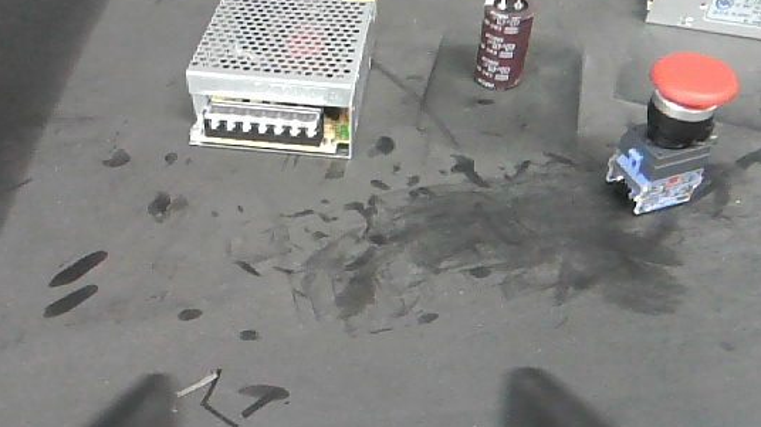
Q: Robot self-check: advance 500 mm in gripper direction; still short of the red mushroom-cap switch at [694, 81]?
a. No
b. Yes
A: a. No
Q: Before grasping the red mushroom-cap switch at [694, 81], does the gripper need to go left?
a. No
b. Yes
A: a. No
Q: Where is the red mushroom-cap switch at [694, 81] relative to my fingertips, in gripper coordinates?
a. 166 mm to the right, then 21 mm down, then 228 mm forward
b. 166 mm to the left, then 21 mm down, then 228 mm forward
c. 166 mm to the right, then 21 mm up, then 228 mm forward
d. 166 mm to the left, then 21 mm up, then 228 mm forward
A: c. 166 mm to the right, then 21 mm up, then 228 mm forward
